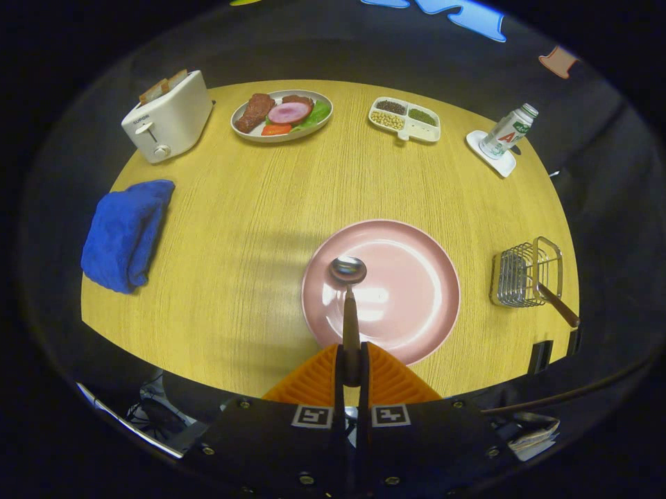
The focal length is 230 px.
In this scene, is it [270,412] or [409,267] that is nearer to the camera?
[270,412]

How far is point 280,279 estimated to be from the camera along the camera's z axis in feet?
0.926

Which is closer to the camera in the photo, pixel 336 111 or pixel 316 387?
pixel 316 387

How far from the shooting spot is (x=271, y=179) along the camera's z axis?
1.110 feet

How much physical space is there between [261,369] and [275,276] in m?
0.141

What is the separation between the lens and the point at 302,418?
0.192 feet

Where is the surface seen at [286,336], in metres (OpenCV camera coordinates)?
(-0.059, 0.121, 0.257)

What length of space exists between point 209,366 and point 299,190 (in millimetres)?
317

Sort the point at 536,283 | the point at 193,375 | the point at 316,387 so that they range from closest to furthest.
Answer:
the point at 316,387
the point at 536,283
the point at 193,375

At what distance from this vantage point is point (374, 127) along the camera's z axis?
409 millimetres

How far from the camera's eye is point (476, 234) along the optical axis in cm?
33.2

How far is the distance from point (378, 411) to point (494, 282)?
0.326m

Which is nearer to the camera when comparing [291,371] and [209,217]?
[291,371]

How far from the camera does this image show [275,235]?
0.304m

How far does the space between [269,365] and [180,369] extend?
5.62 inches

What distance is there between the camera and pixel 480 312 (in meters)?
0.283

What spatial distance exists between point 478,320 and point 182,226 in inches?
19.06

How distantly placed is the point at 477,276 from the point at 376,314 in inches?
7.20

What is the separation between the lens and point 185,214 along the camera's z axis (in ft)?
1.001

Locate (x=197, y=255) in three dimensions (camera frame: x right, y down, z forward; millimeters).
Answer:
(-194, 7, 283)

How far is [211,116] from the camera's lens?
15.58 inches

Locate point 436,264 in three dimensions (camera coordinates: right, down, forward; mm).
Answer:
(140, 23, 288)

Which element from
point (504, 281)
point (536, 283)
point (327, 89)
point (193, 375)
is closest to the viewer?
point (536, 283)
